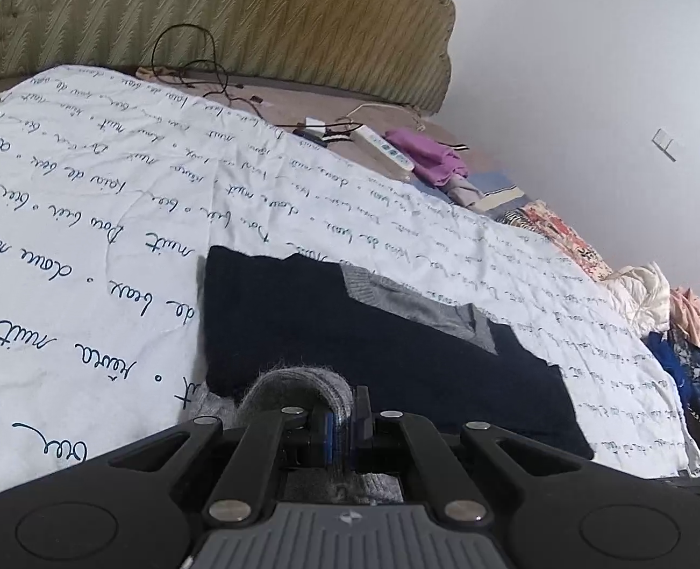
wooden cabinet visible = 0
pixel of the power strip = (386, 147)
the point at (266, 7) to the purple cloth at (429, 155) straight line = 57.4 cm
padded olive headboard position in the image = (247, 21)
